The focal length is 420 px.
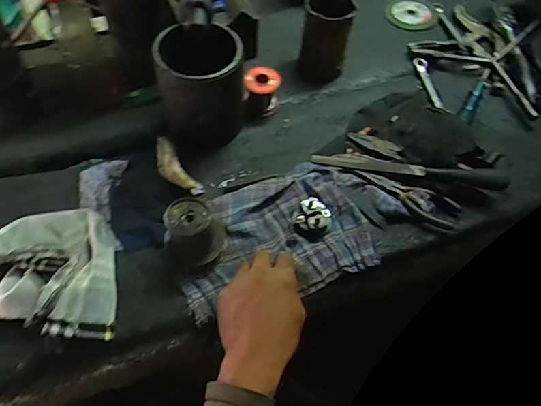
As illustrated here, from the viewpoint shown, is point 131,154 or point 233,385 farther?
point 131,154

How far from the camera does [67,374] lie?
45.8 centimetres

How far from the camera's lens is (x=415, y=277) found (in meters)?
0.59

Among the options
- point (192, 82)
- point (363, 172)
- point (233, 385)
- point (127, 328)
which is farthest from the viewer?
point (363, 172)

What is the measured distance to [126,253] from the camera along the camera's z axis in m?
0.53

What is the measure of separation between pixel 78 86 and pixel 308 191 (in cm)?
41.2

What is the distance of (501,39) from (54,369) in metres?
0.86

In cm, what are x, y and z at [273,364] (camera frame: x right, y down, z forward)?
(0.3, 15.3, 40.1)

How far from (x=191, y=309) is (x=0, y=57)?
0.39 m

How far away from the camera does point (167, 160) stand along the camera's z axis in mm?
553

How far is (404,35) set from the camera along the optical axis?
788 mm

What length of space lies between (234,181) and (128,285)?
0.643 feet

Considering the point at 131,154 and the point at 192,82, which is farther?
the point at 131,154

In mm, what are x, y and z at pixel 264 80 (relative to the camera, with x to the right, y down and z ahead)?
(-8, -179, 618)

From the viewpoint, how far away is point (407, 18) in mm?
816

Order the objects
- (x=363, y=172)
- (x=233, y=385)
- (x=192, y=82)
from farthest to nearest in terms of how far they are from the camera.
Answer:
(x=363, y=172)
(x=192, y=82)
(x=233, y=385)

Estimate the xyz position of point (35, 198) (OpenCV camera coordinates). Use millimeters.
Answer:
(-311, -6, 560)

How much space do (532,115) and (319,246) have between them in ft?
1.30

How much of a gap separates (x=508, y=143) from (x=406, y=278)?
0.888 ft

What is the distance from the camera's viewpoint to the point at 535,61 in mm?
697

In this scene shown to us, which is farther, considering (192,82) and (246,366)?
(192,82)

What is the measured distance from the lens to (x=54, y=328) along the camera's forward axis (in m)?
0.41

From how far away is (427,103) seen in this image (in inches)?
26.53
